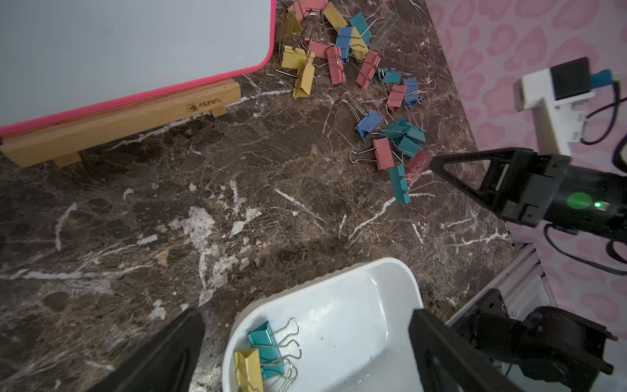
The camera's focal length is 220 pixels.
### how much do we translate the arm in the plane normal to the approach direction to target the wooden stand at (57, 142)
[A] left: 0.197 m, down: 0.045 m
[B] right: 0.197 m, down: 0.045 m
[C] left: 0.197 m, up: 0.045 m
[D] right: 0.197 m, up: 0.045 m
C

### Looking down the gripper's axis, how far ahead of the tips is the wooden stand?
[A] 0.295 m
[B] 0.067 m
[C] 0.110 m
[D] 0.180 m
C

